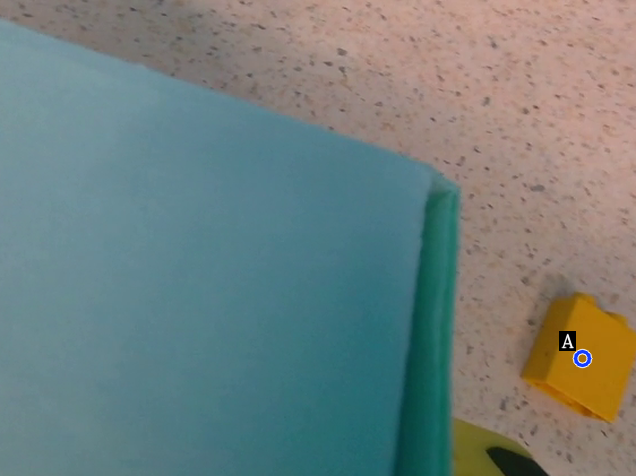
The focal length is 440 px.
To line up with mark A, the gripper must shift right.
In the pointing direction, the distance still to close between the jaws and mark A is 65 mm.
